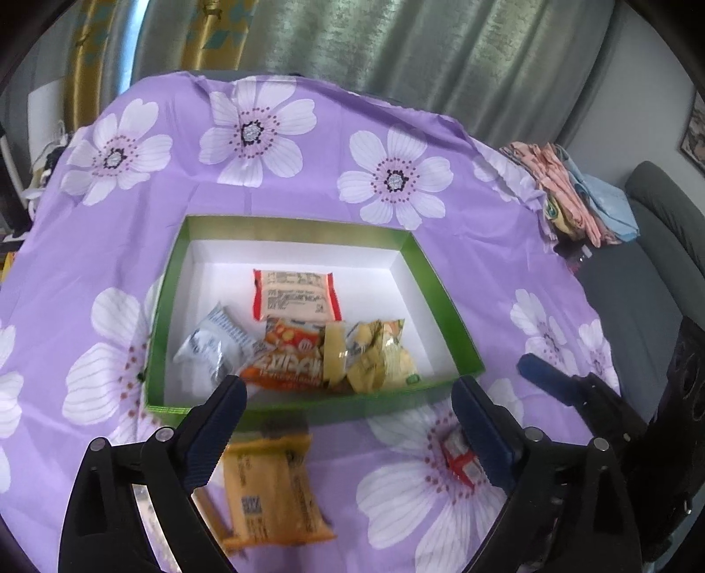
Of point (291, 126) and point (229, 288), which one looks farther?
point (291, 126)

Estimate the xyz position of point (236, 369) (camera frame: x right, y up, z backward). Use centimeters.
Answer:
(-8.7, -5.2, -19.1)

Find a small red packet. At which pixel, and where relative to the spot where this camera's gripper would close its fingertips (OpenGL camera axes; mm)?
(461, 459), offset (107, -117, -83)

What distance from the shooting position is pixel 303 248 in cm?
31.3

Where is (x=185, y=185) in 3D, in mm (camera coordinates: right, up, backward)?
(-285, 201, -376)

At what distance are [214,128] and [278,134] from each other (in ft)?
0.395

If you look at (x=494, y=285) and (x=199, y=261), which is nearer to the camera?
(x=199, y=261)

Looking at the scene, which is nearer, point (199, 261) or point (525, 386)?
point (199, 261)

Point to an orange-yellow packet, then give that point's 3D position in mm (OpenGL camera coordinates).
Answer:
[273,489], at (-52, -129, -148)

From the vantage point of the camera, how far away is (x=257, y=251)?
0.978ft

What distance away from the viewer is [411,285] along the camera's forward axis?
1.097 ft

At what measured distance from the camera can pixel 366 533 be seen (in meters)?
0.160

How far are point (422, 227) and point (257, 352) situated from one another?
1.269 ft

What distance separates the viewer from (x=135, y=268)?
244 millimetres

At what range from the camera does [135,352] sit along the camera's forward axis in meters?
0.191

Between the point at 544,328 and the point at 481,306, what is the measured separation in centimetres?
19.3

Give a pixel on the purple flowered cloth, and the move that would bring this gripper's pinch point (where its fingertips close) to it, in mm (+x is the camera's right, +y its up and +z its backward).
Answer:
(308,176), offset (-79, 273, -344)

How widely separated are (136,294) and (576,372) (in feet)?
2.360

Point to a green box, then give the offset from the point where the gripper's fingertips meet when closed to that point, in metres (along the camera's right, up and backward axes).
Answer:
(445, 308), offset (0.101, 0.027, -0.143)

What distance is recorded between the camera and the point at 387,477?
199mm

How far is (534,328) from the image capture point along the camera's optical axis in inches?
15.94

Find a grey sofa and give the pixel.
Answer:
(661, 246)
